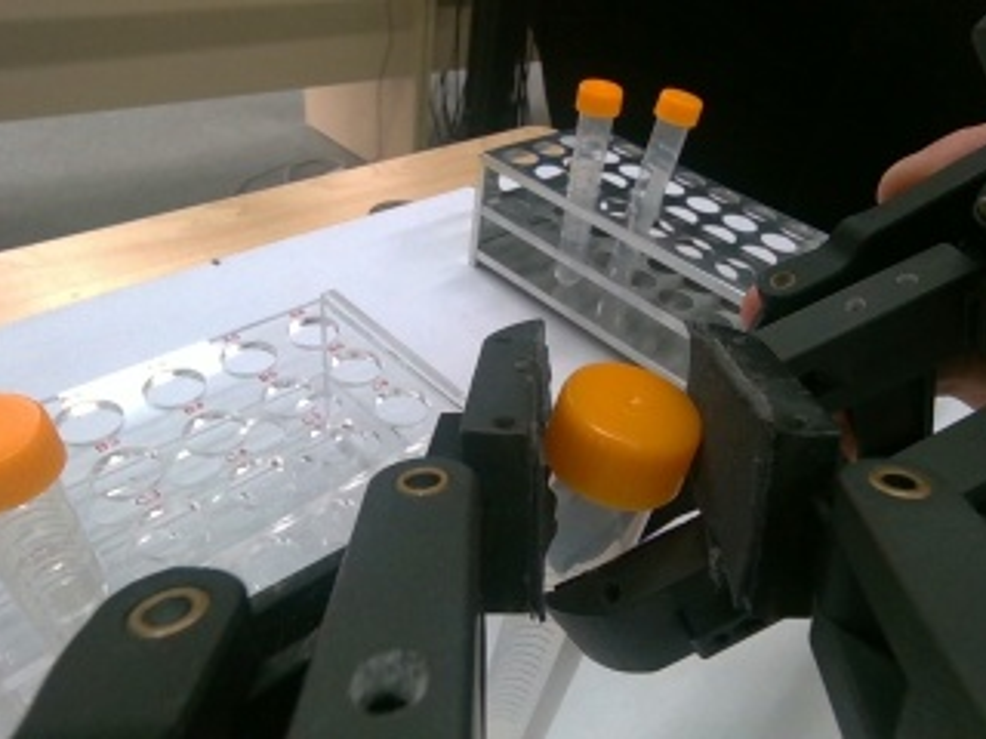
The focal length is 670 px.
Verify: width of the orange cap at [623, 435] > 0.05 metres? No.
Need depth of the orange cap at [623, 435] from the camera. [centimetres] 9.4 centimetres.
